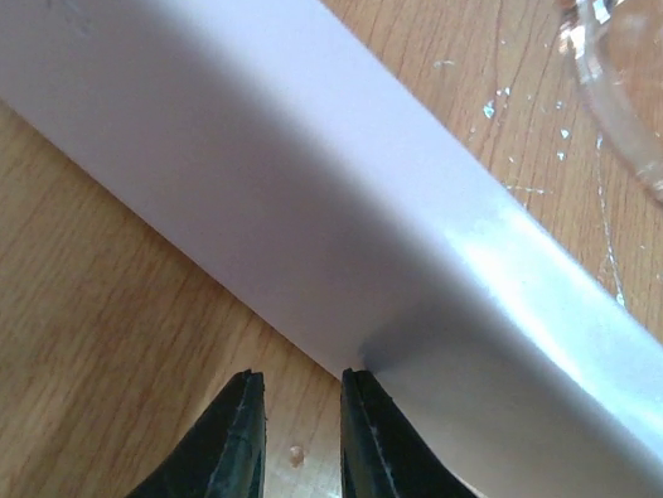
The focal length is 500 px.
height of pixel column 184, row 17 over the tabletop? Approximately 7.1 cm.
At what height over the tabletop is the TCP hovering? Approximately 2.8 cm.
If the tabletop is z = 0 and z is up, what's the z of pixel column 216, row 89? Approximately 6.8 cm.
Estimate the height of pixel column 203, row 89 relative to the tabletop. Approximately 6.6 cm.
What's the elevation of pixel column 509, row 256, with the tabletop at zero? Approximately 7.5 cm.
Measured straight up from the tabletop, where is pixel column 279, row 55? Approximately 7.4 cm.
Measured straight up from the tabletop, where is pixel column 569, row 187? Approximately 0.0 cm.
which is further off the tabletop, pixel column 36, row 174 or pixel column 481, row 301 Pixel column 481, row 301.
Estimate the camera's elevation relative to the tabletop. Approximately 11.9 cm.
